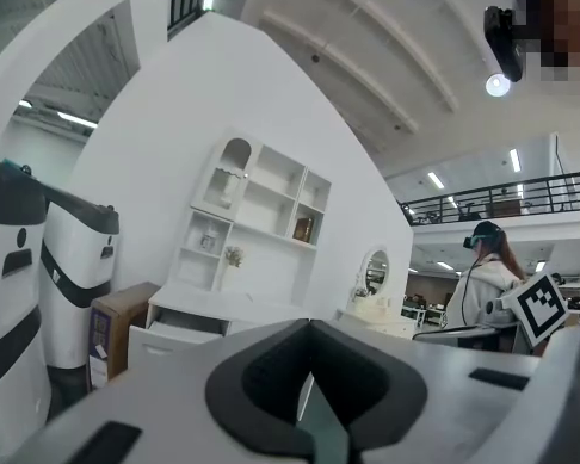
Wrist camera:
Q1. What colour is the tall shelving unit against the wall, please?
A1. White

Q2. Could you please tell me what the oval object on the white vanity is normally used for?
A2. Looking at one's reflection

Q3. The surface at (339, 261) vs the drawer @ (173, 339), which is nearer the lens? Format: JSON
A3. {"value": "drawer @ (173, 339)"}

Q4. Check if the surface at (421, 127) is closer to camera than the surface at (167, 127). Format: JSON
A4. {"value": false}

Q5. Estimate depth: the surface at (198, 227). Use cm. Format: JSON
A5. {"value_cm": 134}

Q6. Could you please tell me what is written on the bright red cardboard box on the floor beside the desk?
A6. The cardboard box on the floor beside the desk is brown, not bright red, and its writing isn't clear enough to read.

